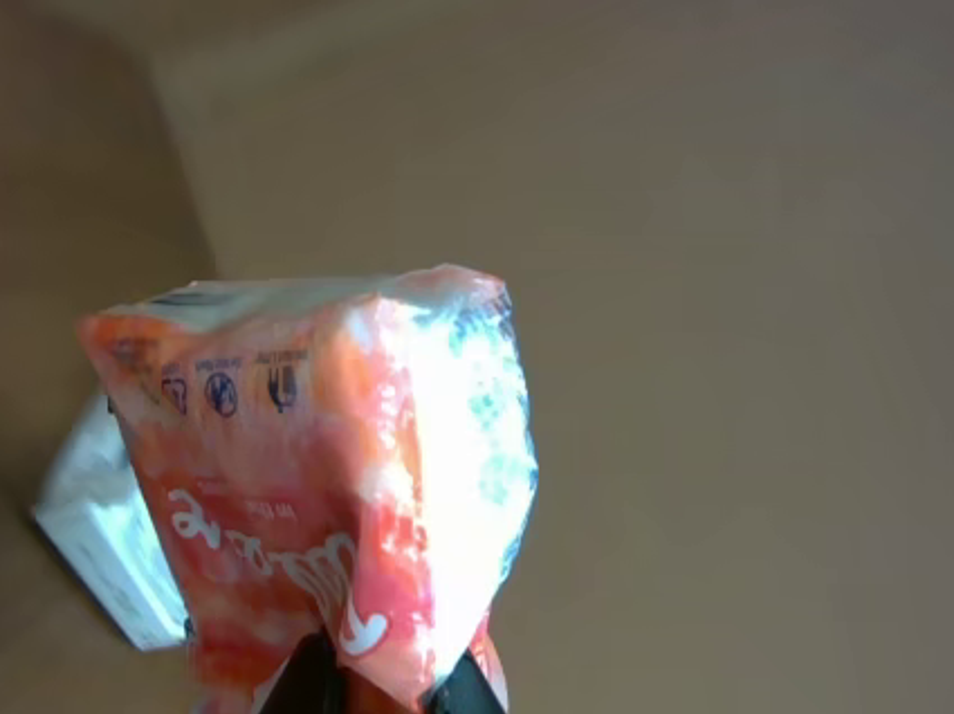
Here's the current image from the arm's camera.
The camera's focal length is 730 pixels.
My fingers need to get to the small orange-and-white packet located at (331, 495). Left or right, up or down, forward or back, by how much each in millimeters? Answer: Left: 6 mm / up: 30 mm / back: 5 mm.
